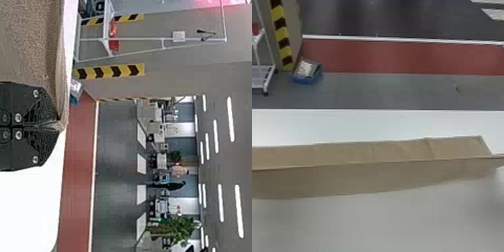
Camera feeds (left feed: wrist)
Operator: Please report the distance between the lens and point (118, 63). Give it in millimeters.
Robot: 2400 mm
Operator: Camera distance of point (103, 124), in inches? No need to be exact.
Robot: 147 in
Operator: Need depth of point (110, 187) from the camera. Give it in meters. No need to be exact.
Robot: 4.00 m
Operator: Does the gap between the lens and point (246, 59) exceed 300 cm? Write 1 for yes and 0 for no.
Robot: 0
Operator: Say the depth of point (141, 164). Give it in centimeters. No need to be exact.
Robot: 749 cm
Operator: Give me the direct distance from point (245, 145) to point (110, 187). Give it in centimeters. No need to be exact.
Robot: 331 cm
